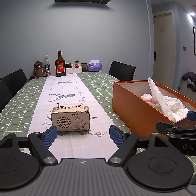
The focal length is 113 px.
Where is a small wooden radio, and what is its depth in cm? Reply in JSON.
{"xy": [70, 118], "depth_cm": 32.4}
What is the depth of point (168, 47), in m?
1.81
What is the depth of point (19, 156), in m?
0.06
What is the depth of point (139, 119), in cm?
28.5
